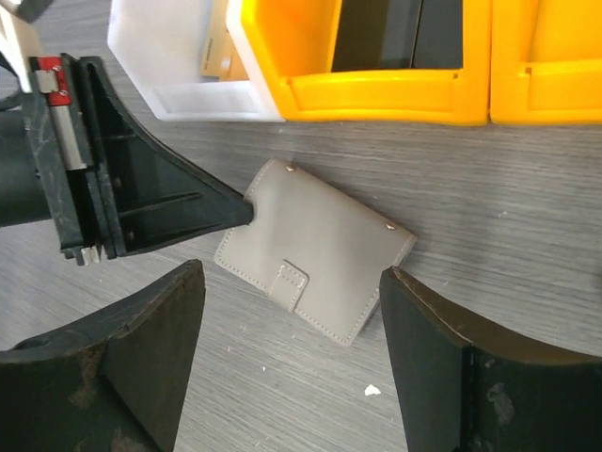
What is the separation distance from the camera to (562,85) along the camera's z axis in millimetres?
165

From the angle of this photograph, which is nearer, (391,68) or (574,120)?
(574,120)

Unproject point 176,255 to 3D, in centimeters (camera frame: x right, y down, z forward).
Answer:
(-10.7, 2.5, 34.7)

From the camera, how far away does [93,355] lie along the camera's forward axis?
69 millimetres

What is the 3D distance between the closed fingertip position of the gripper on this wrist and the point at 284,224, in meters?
0.10

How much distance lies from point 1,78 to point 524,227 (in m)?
0.64

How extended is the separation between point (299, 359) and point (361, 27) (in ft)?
0.73

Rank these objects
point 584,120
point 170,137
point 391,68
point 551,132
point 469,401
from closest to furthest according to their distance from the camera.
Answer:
point 469,401 → point 584,120 → point 551,132 → point 391,68 → point 170,137

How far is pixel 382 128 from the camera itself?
9.96 inches

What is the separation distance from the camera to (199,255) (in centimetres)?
33.3

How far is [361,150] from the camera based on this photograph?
260 mm

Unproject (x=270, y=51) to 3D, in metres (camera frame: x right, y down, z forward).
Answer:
(-0.017, -0.095, 0.221)

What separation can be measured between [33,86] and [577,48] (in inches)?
9.89

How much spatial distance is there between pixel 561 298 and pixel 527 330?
0.076 ft

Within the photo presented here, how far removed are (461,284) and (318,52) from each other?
16.7cm

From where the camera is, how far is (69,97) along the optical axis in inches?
7.00

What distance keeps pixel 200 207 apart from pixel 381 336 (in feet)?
0.44

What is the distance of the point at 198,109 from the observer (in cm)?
28.9

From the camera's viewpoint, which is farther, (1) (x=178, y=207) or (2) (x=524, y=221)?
(1) (x=178, y=207)

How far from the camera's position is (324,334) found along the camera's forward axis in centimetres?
25.0

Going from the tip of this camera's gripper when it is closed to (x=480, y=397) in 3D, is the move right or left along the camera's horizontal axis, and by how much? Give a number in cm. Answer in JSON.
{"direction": "right", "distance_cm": 3.4}

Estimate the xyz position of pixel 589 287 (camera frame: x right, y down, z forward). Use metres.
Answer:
(0.139, 0.030, 0.195)

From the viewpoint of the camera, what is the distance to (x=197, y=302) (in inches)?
5.40

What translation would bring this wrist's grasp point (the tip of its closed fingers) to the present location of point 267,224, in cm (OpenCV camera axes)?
(-1.7, -1.8, 10.6)

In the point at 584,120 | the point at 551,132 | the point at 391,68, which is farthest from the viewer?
the point at 391,68

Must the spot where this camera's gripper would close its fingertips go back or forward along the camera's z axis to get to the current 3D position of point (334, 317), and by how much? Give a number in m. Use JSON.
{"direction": "forward", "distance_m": 0.096}

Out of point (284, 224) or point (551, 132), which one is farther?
point (284, 224)
